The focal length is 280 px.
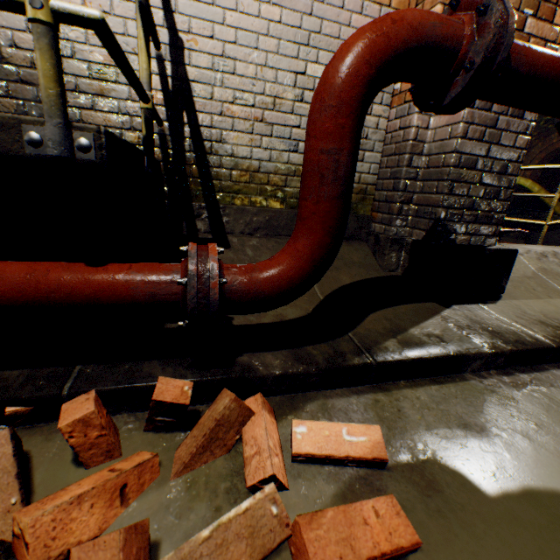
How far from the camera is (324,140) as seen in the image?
104 cm

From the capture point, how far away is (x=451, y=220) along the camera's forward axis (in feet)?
6.98

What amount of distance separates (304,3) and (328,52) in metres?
0.34

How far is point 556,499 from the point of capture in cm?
89

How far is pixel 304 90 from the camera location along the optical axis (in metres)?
2.21

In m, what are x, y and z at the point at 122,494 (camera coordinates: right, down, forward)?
(-0.43, 0.58, 0.76)

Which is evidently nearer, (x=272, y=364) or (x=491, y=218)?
(x=272, y=364)

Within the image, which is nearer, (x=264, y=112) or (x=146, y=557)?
(x=146, y=557)

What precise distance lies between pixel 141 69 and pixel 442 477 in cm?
218

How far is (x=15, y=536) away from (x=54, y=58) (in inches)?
46.0

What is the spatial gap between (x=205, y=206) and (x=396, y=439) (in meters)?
1.93

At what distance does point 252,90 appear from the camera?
211 cm

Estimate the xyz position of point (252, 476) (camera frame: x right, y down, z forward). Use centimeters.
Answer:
(-8, 58, 82)

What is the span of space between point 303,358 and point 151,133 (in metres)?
1.42

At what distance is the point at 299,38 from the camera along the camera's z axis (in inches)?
82.0

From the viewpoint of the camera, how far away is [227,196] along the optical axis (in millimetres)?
2309

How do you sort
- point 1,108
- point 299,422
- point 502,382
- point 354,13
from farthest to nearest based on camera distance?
1. point 354,13
2. point 1,108
3. point 502,382
4. point 299,422

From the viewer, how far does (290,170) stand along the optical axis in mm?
2375

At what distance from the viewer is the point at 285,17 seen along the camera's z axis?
2.02 metres

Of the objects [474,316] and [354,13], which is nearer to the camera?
[474,316]

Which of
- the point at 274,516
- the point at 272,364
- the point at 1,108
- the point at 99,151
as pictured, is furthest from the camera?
the point at 1,108

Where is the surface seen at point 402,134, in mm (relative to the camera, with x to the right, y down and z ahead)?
(972, -1161, 2230)

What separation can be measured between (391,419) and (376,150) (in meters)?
2.25
